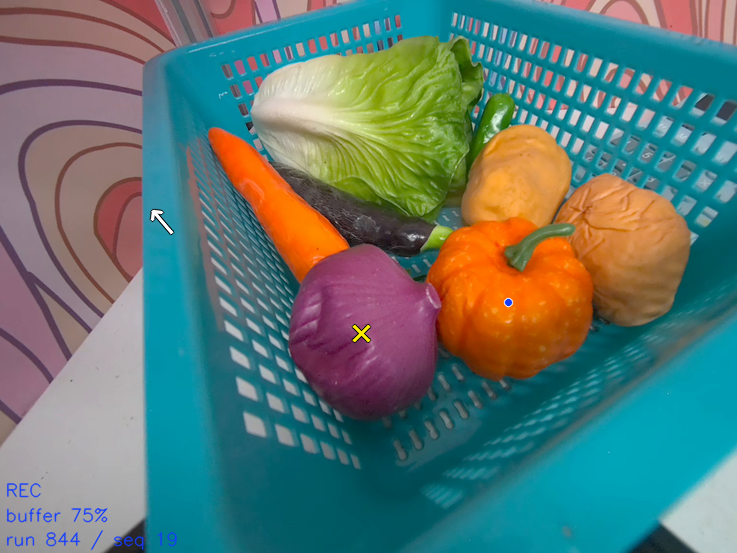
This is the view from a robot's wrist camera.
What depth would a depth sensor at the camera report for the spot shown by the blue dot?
approx. 13.8 centimeters
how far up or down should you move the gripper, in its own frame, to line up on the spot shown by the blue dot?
up 2.0 centimeters
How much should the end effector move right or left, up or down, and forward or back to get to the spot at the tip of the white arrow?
left 8.9 centimeters; up 5.7 centimeters; forward 5.9 centimeters
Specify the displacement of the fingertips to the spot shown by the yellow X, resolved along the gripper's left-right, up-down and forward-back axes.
left 1.3 centimeters; up 1.4 centimeters; forward 4.6 centimeters
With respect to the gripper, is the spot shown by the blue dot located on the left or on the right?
right
